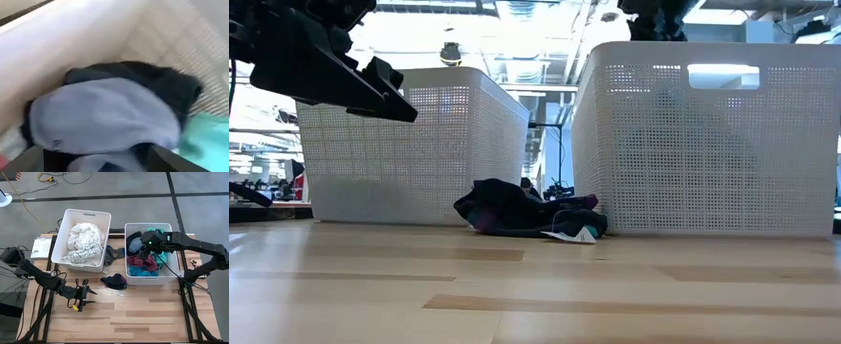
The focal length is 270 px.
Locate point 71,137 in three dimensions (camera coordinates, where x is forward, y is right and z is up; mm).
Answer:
(214, -34, -40)

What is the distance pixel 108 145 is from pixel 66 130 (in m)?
0.036

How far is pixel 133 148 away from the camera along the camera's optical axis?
0.210 meters

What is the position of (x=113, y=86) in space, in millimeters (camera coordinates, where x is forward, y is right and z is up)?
(233, -2, -1)

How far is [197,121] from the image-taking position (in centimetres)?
26.9

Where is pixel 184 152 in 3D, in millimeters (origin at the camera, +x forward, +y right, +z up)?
(235, 57, -55)

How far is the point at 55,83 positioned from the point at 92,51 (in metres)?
0.048

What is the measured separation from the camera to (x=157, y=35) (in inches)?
11.58

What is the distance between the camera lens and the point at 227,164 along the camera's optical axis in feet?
0.731

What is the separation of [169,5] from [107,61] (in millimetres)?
92

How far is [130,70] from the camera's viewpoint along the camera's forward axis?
0.271m

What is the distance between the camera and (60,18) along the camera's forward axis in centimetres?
19.3

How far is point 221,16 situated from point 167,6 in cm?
4.6

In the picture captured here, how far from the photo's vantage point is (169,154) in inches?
3.85

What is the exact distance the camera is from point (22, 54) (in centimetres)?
18.9

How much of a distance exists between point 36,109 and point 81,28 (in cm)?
7.7

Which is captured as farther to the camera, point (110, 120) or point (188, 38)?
point (188, 38)

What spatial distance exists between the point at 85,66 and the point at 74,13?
9.4 cm

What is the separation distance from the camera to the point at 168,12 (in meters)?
0.272

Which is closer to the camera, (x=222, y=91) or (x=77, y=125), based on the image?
(x=77, y=125)

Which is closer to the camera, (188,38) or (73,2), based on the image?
(73,2)
